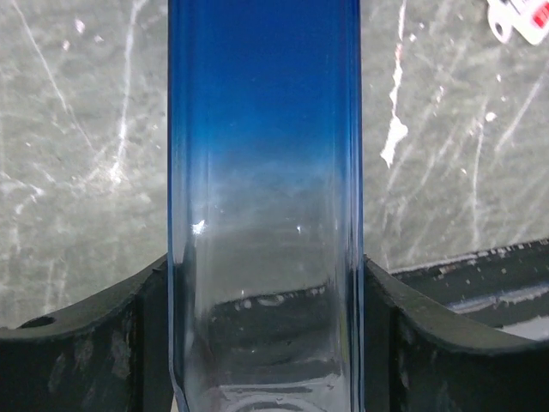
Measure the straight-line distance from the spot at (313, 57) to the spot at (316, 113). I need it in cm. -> It comes to 1.7 centimetres.
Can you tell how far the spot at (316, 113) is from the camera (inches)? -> Close to 4.5 inches.
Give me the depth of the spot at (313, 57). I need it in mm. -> About 114 millimetres.
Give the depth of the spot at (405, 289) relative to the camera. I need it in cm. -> Around 9.7 centimetres.
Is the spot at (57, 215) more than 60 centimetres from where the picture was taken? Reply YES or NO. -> NO.
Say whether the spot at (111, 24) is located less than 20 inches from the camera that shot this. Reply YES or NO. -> YES.
